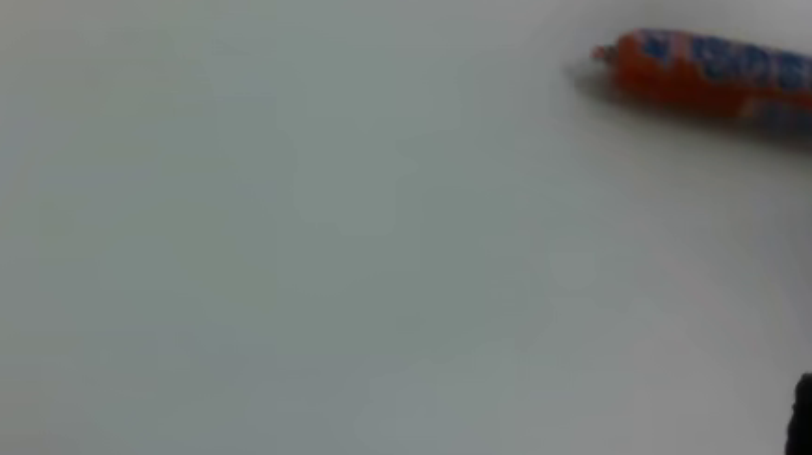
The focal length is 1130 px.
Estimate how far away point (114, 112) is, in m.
0.433
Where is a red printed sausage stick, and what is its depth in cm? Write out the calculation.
Location: (762, 86)
Edges: (728, 118), (742, 43)
Size in the image = √((742 - 728)² + (118 - 43)²) = 76 px
Real size ≈ 2.8 cm
Distance = focal length × real size / size in the image = 1130 × 2.8 / 76 = 41.6 cm
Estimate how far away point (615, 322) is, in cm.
39.3
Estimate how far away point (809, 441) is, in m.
0.115
